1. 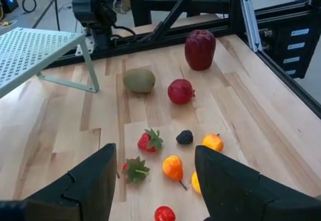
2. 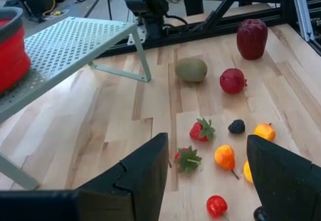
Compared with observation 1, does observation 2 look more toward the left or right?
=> left
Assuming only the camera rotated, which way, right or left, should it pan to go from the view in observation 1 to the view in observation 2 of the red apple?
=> left
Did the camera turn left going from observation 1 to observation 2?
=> yes
